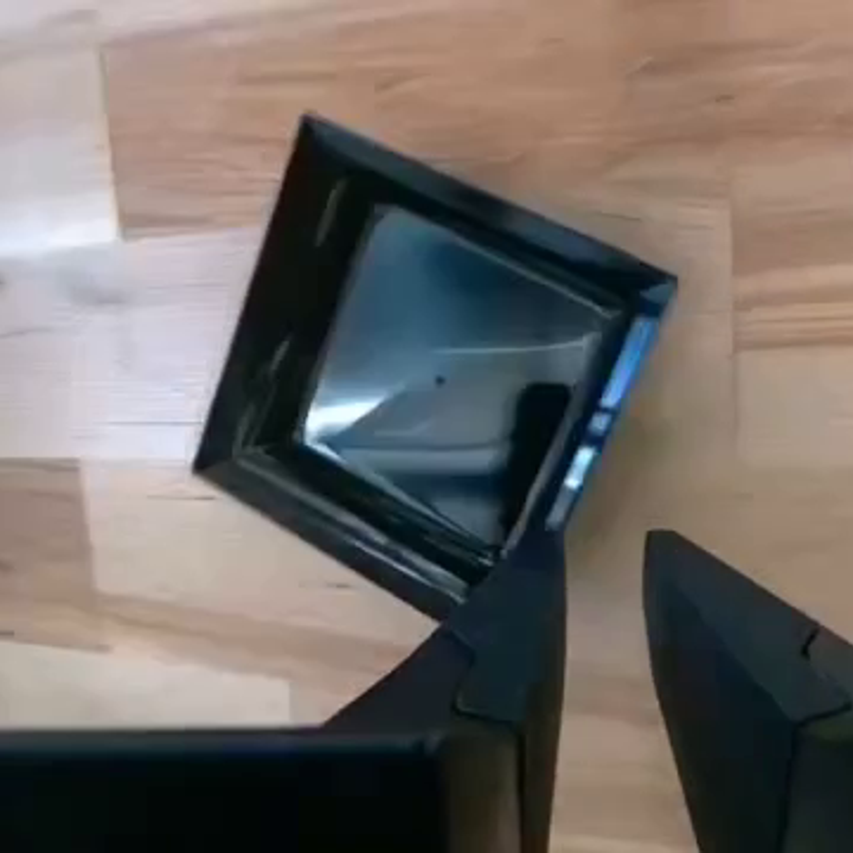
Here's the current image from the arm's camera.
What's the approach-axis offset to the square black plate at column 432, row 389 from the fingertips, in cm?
2.4 centimetres

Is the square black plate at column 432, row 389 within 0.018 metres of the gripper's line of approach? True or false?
False

